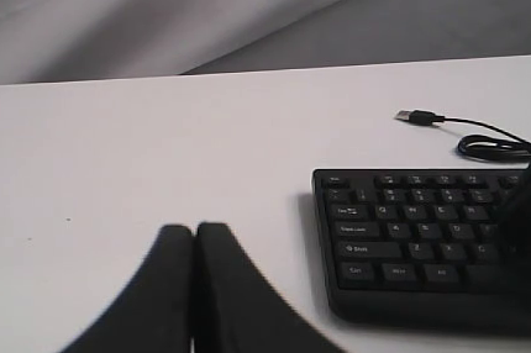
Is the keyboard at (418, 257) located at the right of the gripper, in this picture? Yes.
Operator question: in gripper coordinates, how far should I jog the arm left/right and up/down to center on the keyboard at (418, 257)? Right 13.6 cm, down 12.9 cm.
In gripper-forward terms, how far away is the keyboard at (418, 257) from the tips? 21.7 cm.
